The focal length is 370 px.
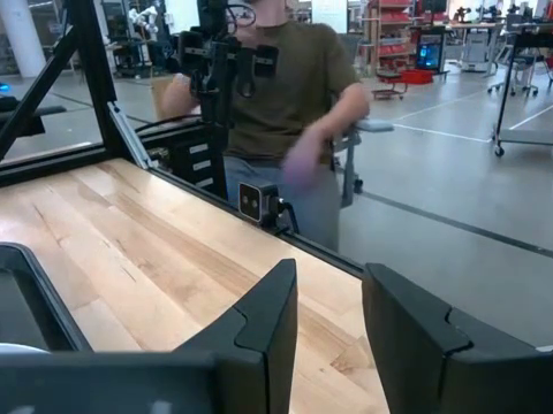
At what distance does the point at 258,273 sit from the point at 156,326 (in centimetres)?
10.5

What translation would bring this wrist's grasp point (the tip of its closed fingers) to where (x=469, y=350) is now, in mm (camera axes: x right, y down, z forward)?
(15, 3, -52)

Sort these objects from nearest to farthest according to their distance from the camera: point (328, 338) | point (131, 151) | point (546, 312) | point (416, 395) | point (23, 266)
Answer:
point (416, 395), point (328, 338), point (23, 266), point (131, 151), point (546, 312)

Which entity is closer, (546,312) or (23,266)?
(23,266)

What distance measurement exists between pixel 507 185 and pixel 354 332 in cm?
224.8

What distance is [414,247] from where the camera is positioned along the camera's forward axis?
1635 mm

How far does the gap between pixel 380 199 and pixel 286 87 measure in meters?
1.379

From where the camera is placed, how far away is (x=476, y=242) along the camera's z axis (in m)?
1.646

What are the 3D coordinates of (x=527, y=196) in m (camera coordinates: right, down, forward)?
(1.393, -0.060, 1.988)

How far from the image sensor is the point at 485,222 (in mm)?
1776

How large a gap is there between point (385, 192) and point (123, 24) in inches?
136.68

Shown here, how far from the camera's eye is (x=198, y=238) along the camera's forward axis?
17.10 inches

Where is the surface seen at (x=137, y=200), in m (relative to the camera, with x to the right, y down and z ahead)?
(-0.196, -0.009, 0.540)

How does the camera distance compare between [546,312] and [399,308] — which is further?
[546,312]

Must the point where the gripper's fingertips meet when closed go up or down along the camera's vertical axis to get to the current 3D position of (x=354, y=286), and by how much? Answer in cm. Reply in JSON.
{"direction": "down", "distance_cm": 5.4}

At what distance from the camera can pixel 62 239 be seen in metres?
0.454

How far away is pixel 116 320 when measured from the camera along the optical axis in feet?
1.068

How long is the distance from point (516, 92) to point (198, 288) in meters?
4.574

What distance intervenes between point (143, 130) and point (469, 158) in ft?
7.810

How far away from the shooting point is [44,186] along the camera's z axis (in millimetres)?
604

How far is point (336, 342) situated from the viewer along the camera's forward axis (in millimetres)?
287

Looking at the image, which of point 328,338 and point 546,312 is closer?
point 328,338

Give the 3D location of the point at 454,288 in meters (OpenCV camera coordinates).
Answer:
(0.682, 0.312, 1.387)

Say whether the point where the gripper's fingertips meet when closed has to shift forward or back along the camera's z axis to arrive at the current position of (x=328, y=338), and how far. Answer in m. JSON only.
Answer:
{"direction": "forward", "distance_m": 0.182}

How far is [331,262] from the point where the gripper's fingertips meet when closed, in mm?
273

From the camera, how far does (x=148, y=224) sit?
0.474 meters

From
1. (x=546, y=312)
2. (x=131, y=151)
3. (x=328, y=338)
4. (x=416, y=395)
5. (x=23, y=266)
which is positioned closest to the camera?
(x=416, y=395)
